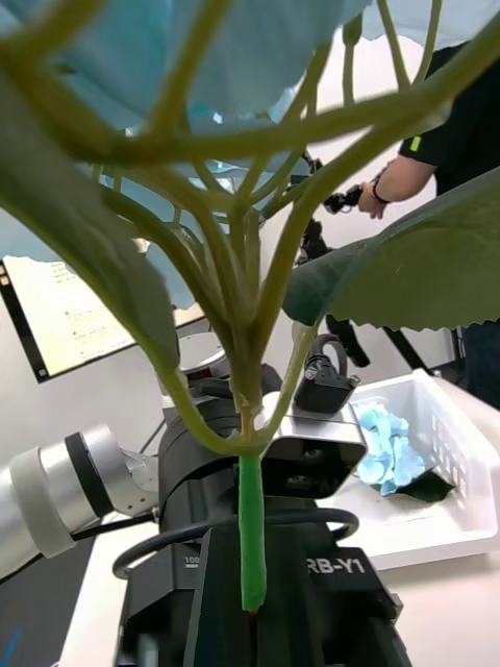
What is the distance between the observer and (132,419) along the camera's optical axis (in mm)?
2041

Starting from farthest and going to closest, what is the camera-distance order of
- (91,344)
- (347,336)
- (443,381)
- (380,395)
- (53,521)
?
(91,344) > (347,336) > (443,381) > (380,395) > (53,521)

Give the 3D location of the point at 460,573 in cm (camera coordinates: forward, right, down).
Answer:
(45.2, 24.1, 26.7)

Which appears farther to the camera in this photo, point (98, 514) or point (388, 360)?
point (388, 360)

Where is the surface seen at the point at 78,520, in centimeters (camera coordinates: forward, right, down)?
(29.5, -12.1, 13.5)

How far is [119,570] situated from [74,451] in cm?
12.4

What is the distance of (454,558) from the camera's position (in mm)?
470

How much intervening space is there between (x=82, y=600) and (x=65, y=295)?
1197mm

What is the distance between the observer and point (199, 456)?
22.6 cm

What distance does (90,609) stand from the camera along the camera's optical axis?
0.553m

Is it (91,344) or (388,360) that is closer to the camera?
(91,344)

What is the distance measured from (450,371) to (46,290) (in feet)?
6.701

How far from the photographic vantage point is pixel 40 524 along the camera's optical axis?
283 mm

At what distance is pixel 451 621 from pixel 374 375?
1.843 m

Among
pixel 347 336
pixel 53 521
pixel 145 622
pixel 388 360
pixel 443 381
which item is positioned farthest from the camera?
pixel 388 360

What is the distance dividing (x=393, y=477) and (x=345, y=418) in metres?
0.430

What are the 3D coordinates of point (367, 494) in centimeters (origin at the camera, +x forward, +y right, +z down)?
(59.3, 17.8, 23.2)

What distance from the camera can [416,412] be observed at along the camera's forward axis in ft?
2.207

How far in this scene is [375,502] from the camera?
573 millimetres

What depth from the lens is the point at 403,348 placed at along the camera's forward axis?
116.2cm

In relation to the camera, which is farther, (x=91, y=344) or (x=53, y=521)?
(x=91, y=344)

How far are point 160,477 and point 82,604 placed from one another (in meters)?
0.464

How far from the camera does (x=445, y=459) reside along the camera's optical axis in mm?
577
